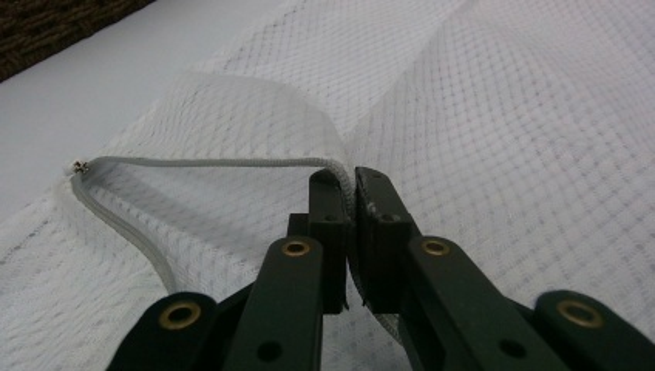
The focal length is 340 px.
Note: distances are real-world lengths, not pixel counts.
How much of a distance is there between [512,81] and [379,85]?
0.074 m

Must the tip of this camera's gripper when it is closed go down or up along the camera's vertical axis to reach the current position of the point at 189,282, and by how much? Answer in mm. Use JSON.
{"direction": "down", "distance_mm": 25}

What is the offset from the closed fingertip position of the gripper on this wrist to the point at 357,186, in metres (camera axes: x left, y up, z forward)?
(0.000, 0.006, -0.011)

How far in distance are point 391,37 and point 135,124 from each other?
173 millimetres

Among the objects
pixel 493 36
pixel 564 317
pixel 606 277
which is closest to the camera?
pixel 564 317

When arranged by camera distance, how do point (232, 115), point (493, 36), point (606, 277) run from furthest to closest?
point (493, 36)
point (232, 115)
point (606, 277)

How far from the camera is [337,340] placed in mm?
92

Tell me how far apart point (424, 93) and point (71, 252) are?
18.7 centimetres

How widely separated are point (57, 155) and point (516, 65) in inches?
10.51

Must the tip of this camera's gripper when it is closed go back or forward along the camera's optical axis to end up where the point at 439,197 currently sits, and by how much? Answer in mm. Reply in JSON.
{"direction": "forward", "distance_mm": 35}

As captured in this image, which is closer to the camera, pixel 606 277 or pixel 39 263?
pixel 606 277

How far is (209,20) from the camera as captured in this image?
0.898 feet

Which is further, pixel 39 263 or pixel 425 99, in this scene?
pixel 425 99

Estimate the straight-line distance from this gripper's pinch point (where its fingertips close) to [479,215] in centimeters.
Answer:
6.3

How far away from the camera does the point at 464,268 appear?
6.5 cm

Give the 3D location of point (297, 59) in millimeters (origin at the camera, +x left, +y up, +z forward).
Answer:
(20, 84, 224)

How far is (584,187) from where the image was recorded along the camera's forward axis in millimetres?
142

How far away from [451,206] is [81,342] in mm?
140

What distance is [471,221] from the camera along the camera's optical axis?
140mm

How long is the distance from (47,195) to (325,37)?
191 millimetres

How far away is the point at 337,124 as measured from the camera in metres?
0.180

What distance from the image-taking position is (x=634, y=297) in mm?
115

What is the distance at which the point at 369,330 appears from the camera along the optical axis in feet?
0.305

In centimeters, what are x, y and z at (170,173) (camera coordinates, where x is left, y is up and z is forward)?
(7.6, 0.5, 16.4)

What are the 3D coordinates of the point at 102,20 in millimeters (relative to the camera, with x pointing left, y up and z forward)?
(186, 137, 277)

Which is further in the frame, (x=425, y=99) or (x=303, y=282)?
(x=425, y=99)

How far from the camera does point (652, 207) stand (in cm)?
13.1
